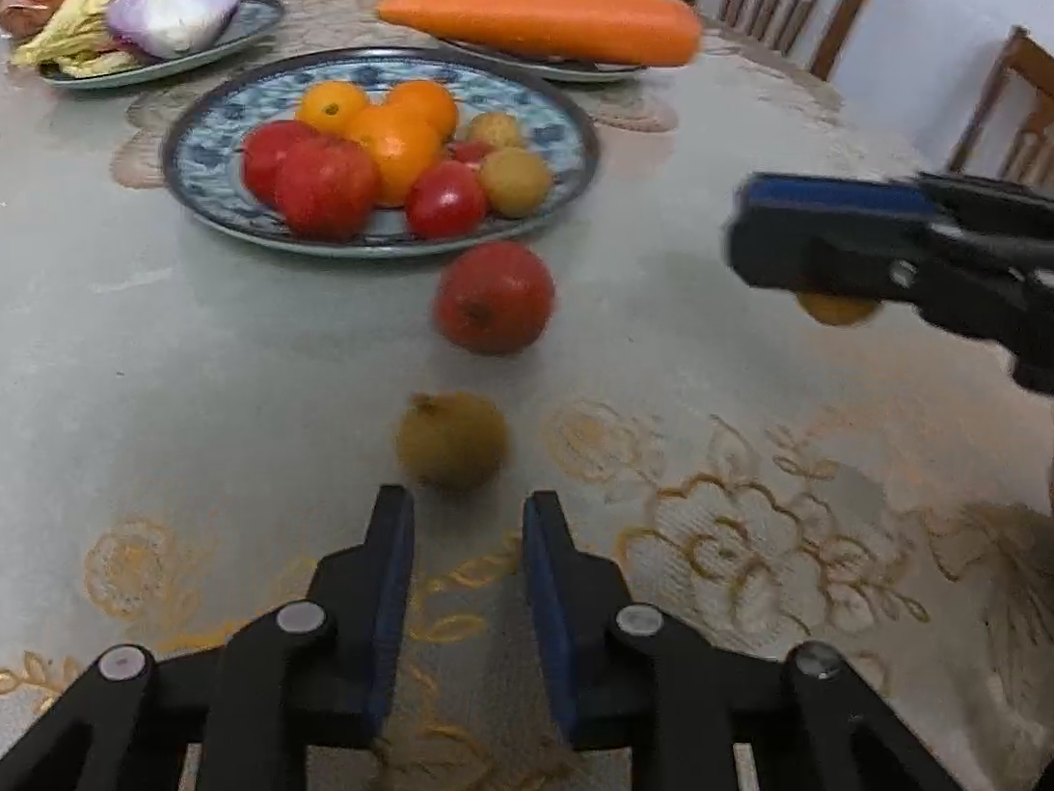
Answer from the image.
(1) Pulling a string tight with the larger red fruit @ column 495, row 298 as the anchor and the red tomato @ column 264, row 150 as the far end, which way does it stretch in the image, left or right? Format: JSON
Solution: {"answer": "left"}
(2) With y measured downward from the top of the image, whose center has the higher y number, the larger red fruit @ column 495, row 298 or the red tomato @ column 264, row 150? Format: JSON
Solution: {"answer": "the larger red fruit"}
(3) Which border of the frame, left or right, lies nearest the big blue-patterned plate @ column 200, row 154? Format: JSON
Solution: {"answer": "left"}
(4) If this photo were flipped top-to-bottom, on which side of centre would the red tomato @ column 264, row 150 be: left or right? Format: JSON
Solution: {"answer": "left"}
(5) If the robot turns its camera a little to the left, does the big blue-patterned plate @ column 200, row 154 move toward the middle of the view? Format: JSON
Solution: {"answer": "yes"}
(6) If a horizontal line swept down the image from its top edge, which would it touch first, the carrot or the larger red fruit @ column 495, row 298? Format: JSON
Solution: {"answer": "the carrot"}
